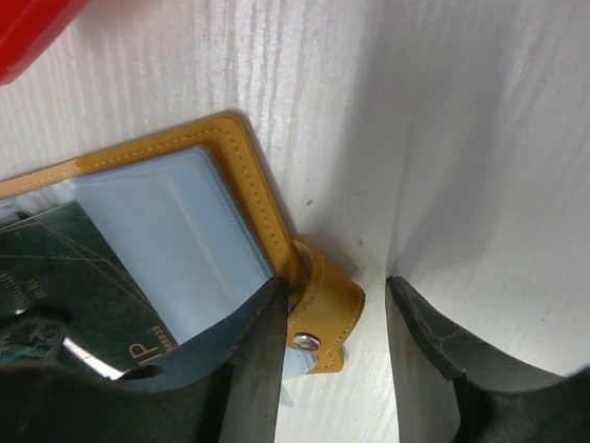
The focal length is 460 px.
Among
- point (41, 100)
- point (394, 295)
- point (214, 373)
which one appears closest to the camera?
point (214, 373)

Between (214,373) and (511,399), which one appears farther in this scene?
(214,373)

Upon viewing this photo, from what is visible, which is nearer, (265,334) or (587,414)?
(587,414)

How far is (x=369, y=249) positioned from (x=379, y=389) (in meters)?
0.068

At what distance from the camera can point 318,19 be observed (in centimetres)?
11.6

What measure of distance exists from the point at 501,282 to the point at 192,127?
10.7 centimetres

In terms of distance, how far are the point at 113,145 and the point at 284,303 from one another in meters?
0.074

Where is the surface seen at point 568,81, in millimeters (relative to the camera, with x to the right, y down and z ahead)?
(68, -35, 108)

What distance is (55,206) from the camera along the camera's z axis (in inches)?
6.56

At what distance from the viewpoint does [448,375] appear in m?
0.068

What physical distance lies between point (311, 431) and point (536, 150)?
15.4 cm

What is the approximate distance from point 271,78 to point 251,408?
8.5 centimetres

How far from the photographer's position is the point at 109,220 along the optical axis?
0.536 ft

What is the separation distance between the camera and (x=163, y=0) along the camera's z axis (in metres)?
0.124

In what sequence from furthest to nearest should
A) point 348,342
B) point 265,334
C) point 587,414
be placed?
point 348,342, point 265,334, point 587,414

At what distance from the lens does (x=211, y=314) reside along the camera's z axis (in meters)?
0.171

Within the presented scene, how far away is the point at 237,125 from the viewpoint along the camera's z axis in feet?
0.441

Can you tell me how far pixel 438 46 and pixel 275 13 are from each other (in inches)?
1.66

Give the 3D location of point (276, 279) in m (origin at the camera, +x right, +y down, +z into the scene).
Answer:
(-0.005, 0.018, 0.141)

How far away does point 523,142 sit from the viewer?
0.117m

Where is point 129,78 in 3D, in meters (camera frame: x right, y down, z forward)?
(-0.047, -0.041, 0.137)

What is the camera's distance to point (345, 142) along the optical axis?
0.427 ft

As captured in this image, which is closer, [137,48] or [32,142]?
[137,48]
